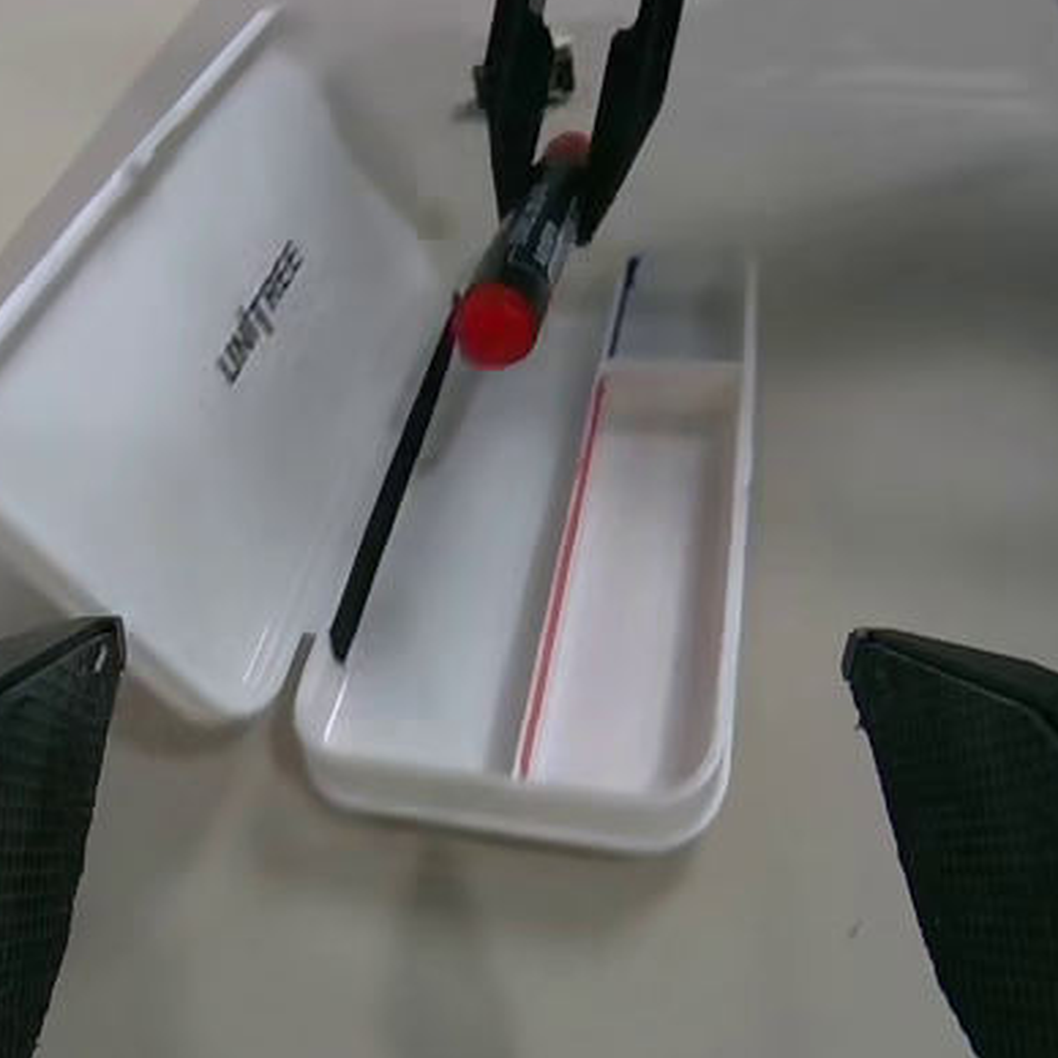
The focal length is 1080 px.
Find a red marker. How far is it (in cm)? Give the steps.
Location: (500, 317)
Edges: (497, 233), (563, 266)
Apparent size = √((563 − 497)² + (266 − 233)²) = 74 px
Actual size ≈ 1.8 cm
Distance = focal length × actual size ÷ apparent size = 1080 × 1.8 ÷ 74 = 26.3 cm
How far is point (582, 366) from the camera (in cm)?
29.2
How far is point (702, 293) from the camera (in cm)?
30.5
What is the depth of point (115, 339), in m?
0.213
